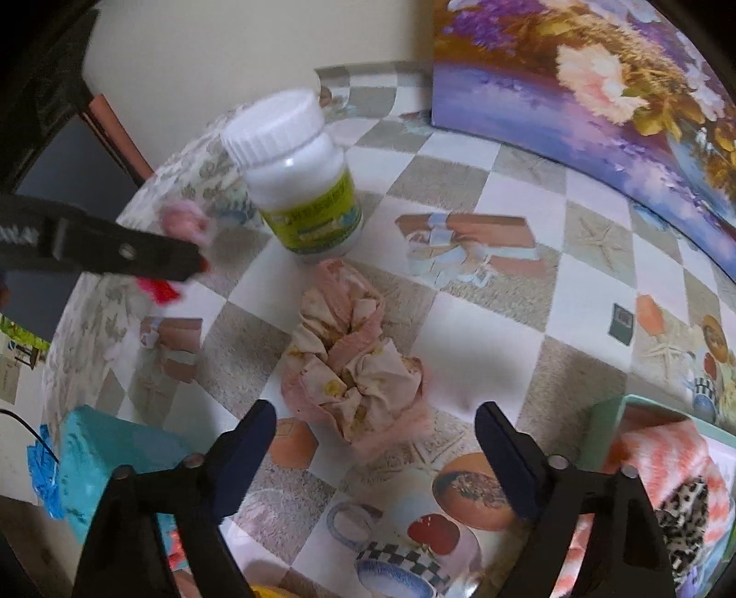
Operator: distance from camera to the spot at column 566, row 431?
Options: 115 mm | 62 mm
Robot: 115 mm
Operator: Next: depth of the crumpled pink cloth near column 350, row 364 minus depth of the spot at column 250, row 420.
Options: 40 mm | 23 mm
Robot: 40 mm
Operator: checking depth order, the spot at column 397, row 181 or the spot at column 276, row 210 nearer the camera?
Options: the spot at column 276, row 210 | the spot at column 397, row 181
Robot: the spot at column 276, row 210
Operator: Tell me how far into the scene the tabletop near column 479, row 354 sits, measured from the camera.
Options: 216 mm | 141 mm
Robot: 141 mm
